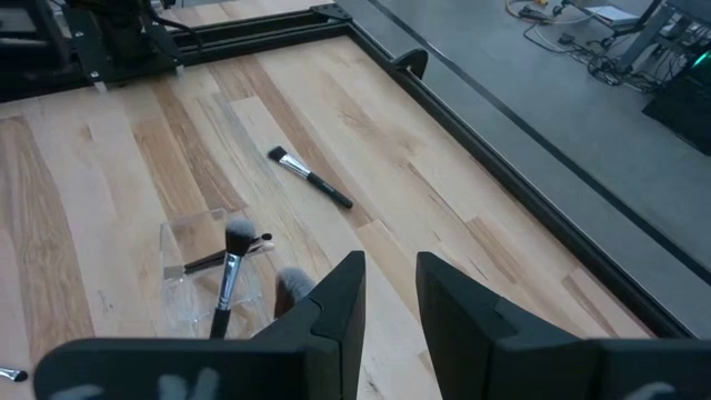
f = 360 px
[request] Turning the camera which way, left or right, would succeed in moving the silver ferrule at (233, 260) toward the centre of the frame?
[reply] Left.
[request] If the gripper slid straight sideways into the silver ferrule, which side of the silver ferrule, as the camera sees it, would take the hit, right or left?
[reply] Right.
